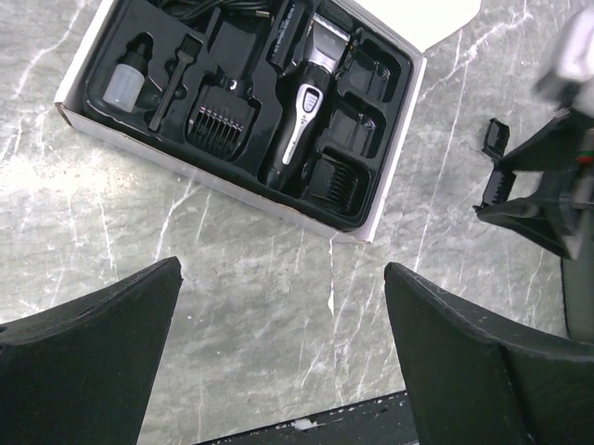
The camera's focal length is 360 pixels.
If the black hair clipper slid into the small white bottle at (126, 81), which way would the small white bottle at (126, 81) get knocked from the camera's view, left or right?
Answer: left
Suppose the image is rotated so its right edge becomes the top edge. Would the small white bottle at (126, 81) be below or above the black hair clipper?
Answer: below
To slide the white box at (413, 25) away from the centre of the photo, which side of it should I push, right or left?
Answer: left
